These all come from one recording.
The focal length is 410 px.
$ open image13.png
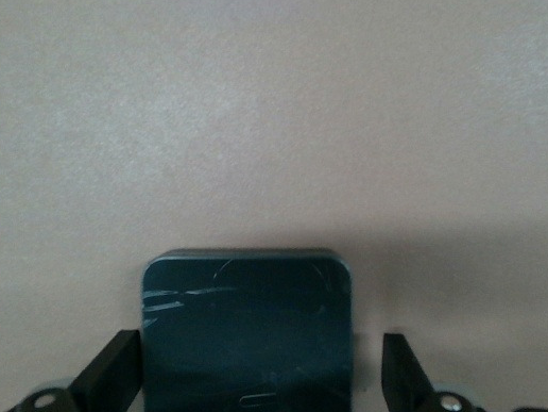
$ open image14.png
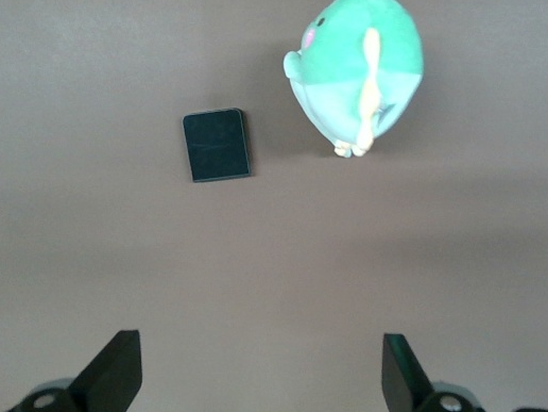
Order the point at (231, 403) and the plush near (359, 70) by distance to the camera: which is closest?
The plush near (359, 70).
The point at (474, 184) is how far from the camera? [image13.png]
6.0in.
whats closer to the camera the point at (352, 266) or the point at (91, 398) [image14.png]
The point at (91, 398).
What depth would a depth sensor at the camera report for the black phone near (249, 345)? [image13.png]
5.7in.
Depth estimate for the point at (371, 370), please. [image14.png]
23.2in.
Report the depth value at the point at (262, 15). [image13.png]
6.1in.
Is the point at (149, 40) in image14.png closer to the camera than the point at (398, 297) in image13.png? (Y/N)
N.
